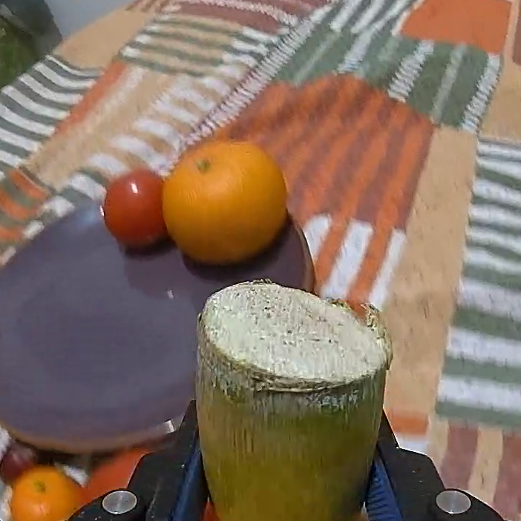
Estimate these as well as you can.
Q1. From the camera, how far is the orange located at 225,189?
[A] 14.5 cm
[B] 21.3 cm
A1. [B] 21.3 cm

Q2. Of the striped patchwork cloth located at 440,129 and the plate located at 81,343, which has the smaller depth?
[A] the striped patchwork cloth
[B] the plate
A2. [B] the plate

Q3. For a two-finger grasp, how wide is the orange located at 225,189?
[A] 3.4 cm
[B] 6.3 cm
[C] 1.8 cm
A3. [B] 6.3 cm

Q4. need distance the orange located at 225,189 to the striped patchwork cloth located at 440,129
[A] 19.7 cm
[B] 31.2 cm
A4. [A] 19.7 cm

